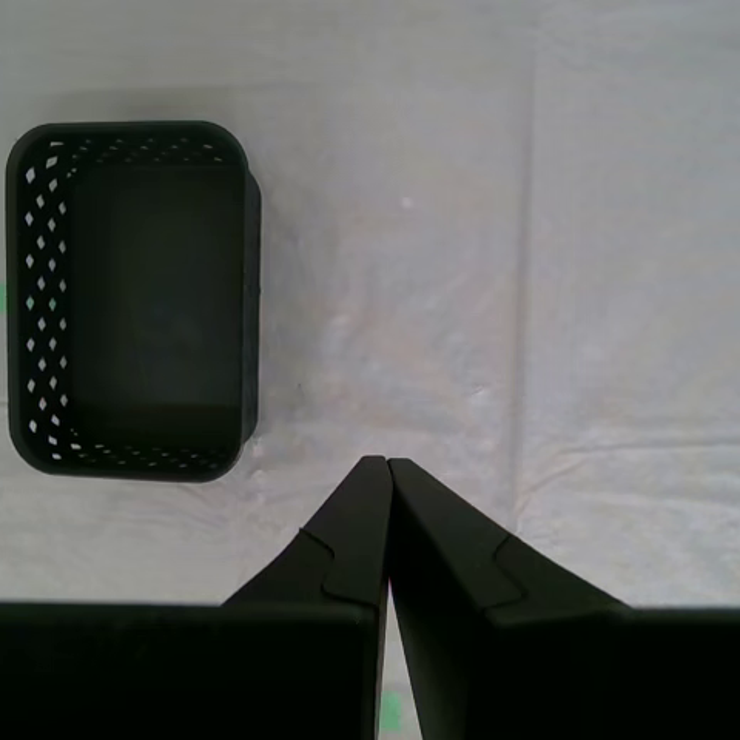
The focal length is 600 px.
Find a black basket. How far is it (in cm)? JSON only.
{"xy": [133, 224], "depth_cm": 37.7}
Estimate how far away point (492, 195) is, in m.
0.35
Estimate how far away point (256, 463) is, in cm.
38.2
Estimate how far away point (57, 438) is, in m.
0.37
